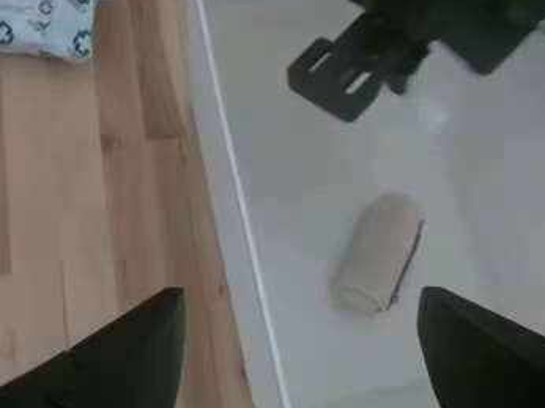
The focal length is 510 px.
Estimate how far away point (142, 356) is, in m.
0.076
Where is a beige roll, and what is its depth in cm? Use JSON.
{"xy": [389, 224], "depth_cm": 48.3}
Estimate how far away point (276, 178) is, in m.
0.516
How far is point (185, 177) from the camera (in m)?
0.503
